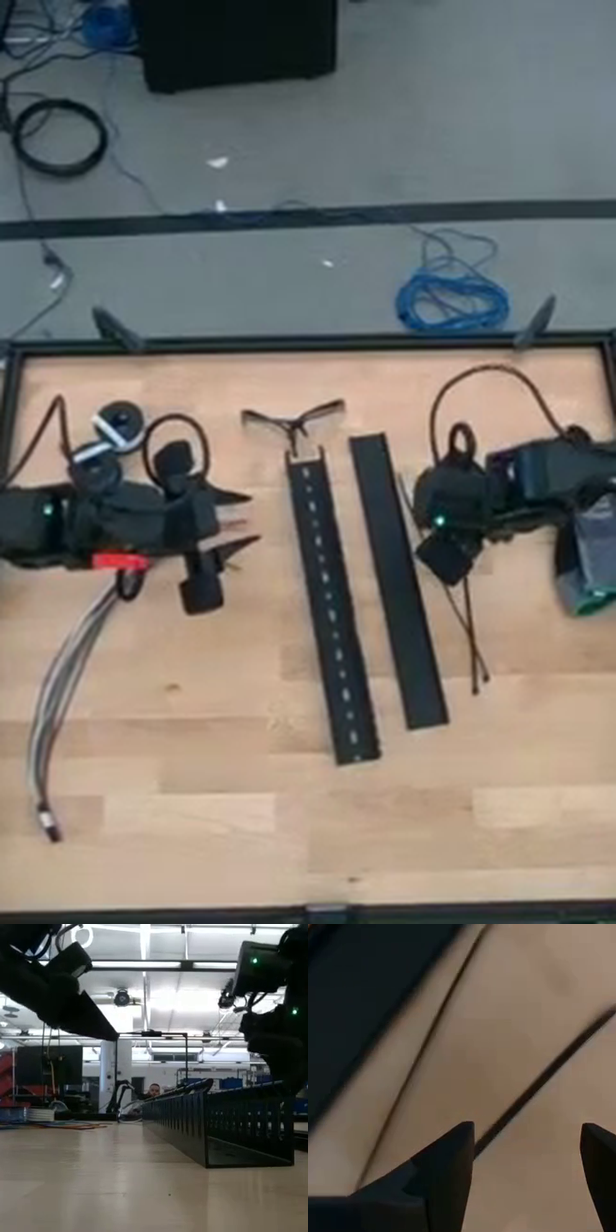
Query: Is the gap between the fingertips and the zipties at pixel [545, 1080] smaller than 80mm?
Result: yes
